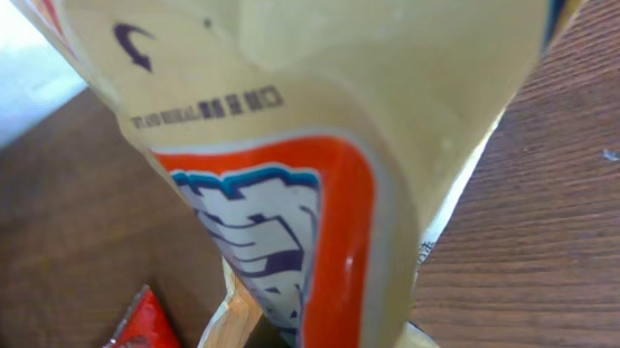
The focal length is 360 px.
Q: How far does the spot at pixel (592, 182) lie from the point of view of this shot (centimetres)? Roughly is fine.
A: 15 centimetres
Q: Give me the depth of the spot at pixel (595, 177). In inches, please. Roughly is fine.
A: 6 inches
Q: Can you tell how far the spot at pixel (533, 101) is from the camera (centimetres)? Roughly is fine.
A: 16 centimetres
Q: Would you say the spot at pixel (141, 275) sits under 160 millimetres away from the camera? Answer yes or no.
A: no
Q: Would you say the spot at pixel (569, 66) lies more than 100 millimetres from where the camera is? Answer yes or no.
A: yes
